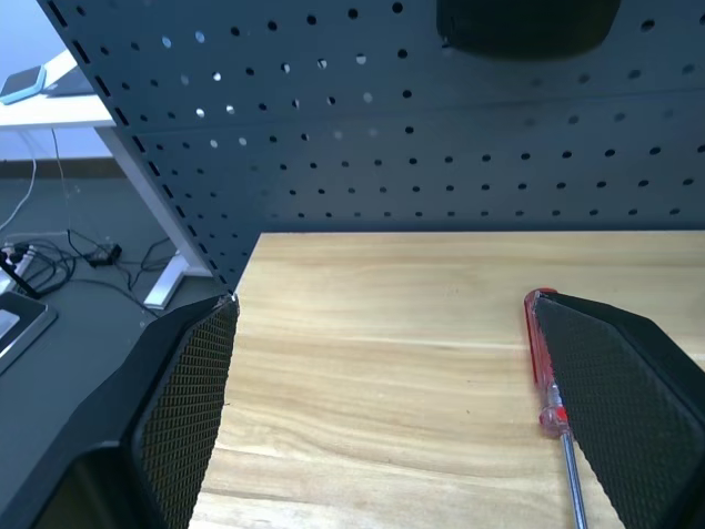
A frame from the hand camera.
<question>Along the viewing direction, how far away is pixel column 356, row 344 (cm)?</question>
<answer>30.0</answer>
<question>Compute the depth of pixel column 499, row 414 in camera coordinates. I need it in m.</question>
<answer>0.247</answer>
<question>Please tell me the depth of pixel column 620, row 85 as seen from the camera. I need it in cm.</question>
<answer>24.2</answer>
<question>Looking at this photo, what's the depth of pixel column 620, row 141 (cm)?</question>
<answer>27.0</answer>
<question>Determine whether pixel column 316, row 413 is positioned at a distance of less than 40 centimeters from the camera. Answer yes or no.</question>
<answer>yes</answer>
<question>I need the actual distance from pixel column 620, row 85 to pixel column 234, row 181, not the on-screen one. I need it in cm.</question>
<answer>27.8</answer>
